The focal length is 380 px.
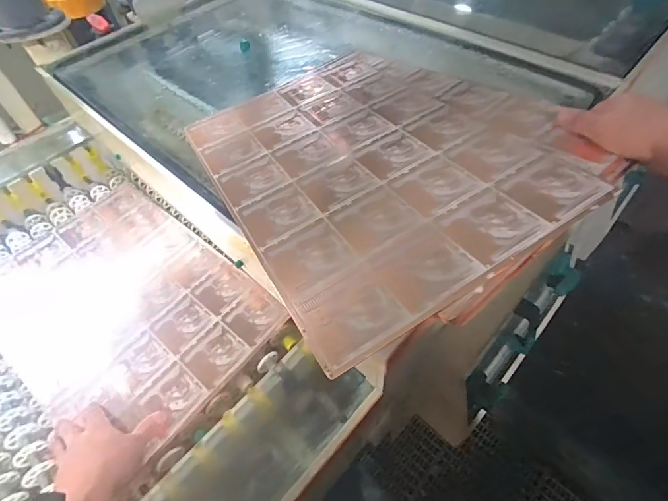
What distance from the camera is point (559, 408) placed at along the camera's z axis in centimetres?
124.1

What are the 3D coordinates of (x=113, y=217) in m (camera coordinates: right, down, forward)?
(-0.443, -0.067, 0.752)

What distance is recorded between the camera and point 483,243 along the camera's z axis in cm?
36.9

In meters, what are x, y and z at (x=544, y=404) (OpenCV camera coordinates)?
(0.699, 0.512, 1.246)

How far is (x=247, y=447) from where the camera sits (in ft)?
1.562

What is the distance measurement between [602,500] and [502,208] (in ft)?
4.080

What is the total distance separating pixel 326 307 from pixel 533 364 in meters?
1.183

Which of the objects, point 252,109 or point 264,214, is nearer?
point 264,214

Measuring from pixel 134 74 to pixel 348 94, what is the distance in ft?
1.902

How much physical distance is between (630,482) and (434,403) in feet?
3.331

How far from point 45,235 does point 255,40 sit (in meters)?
0.593

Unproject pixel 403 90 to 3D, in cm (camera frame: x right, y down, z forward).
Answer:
(10.8, -24.8, 58.0)

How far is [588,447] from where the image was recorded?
1.220 m

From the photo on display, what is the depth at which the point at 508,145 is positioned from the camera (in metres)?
0.460

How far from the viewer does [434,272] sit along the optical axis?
0.359m

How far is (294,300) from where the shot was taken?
37.1 cm

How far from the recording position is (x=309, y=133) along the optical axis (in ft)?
1.815

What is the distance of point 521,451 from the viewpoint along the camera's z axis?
122.0 cm

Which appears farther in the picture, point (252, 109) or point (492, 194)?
point (252, 109)

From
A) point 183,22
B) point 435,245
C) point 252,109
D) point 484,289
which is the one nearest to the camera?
point 484,289

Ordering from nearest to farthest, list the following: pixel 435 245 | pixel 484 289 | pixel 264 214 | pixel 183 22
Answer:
1. pixel 484 289
2. pixel 435 245
3. pixel 264 214
4. pixel 183 22

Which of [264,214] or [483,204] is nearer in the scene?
[483,204]

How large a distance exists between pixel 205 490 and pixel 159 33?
0.929m
